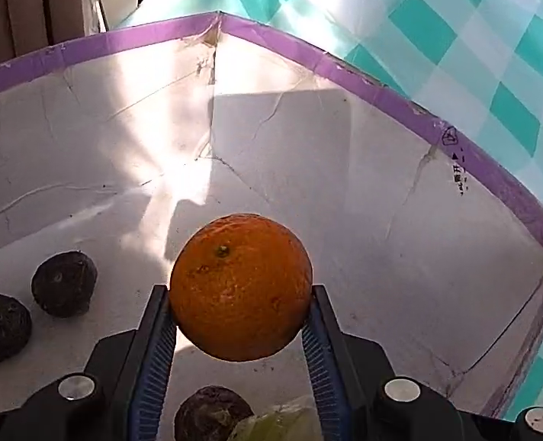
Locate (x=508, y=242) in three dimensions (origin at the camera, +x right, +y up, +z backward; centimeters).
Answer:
(10.9, -1.1, -19.8)

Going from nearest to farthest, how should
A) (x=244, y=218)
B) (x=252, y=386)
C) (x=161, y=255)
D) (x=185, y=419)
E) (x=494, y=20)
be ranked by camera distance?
(x=244, y=218) < (x=185, y=419) < (x=252, y=386) < (x=161, y=255) < (x=494, y=20)

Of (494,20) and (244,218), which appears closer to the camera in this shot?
(244,218)

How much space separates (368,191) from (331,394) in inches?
7.53

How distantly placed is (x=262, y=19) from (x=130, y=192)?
15.2 centimetres

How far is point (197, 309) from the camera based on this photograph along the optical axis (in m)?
0.107

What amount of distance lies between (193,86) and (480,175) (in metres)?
0.189

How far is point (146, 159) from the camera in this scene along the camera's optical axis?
0.316 metres

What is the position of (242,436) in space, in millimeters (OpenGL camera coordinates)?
(-10, -83, -168)

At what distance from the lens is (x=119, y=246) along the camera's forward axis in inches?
11.33

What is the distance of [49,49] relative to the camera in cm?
22.6

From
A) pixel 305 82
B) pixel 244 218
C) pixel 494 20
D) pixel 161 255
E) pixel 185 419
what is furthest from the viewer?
pixel 494 20

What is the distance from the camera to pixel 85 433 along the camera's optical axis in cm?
6.8

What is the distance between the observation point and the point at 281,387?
23.6 centimetres

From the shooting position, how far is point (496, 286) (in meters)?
0.210

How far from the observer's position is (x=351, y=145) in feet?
0.853

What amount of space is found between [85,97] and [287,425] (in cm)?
20.9

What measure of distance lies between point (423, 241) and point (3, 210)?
24.9 cm

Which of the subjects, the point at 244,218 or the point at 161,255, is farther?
the point at 161,255

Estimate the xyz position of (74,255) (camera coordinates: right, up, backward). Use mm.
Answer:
(-110, -21, -250)

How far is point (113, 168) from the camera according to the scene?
30.2 cm

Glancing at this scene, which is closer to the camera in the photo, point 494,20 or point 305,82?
point 305,82

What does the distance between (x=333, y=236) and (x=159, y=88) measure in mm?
144
